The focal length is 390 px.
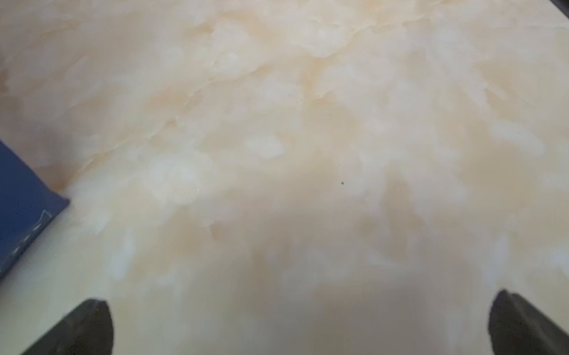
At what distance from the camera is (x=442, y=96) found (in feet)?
0.72

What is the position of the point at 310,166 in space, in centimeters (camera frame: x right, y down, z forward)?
(1.4, -0.7, 20.5)

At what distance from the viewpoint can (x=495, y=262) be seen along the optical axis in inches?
6.90

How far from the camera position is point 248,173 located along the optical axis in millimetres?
207

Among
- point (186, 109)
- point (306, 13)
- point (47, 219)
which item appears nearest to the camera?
point (47, 219)

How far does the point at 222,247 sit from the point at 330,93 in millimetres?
99

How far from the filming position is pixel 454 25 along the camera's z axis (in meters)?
0.24

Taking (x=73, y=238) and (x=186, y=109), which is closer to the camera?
(x=73, y=238)

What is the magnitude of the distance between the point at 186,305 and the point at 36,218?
0.08 meters

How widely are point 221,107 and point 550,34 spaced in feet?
0.70

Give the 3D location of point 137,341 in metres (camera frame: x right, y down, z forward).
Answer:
(-0.059, 0.059, 0.176)

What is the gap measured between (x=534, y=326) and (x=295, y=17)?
0.22 metres

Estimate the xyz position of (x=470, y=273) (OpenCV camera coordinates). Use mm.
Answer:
(80, 37, 174)

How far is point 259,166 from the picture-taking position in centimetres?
20.8

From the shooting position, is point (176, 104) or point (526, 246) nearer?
point (526, 246)

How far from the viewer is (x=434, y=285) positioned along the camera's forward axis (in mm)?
174

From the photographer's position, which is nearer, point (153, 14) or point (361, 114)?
point (361, 114)

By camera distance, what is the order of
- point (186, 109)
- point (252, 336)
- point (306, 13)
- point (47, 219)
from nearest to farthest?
point (252, 336) → point (47, 219) → point (186, 109) → point (306, 13)

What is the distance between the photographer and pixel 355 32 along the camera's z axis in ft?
0.82

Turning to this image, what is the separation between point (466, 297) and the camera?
0.558ft

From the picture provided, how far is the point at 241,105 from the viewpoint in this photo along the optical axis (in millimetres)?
228

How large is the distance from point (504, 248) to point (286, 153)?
0.11 meters

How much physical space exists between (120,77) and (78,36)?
5.7cm
